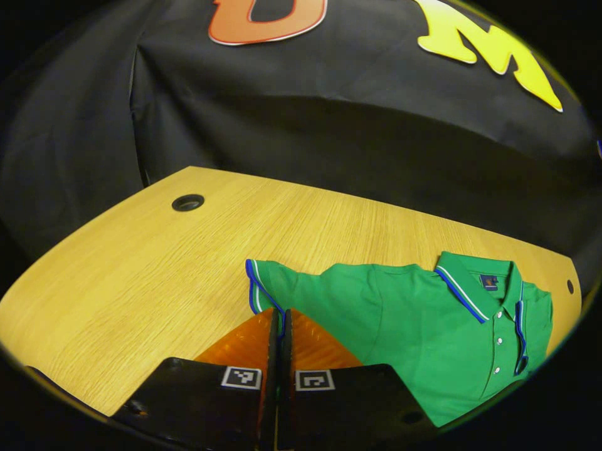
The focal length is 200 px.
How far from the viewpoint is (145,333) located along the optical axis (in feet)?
0.432

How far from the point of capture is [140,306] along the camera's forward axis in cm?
15.8

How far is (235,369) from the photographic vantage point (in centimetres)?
5.4

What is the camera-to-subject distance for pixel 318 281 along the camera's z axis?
20.5 centimetres

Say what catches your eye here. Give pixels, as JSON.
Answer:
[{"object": "tabletop", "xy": [158, 270]}]
